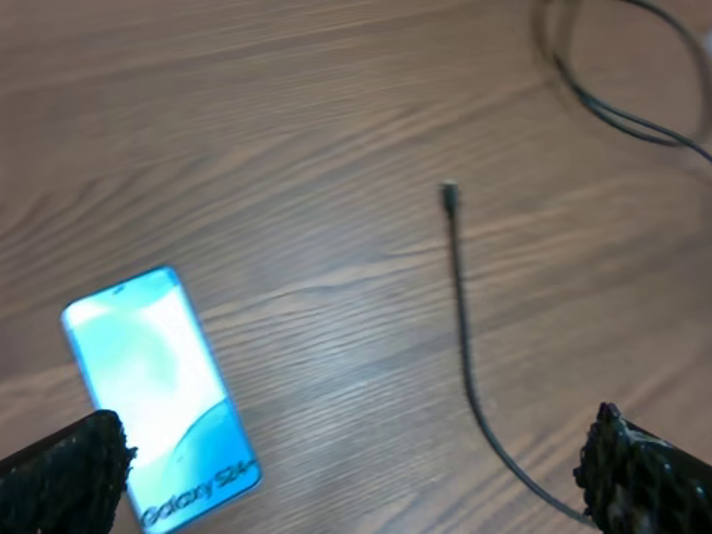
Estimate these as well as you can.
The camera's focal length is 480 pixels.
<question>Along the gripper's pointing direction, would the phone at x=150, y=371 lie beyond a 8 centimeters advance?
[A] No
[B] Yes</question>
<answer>B</answer>
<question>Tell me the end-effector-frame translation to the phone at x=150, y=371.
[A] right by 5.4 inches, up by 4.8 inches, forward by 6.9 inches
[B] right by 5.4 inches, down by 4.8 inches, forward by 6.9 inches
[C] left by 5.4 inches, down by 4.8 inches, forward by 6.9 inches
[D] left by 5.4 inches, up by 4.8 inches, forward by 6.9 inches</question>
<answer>C</answer>
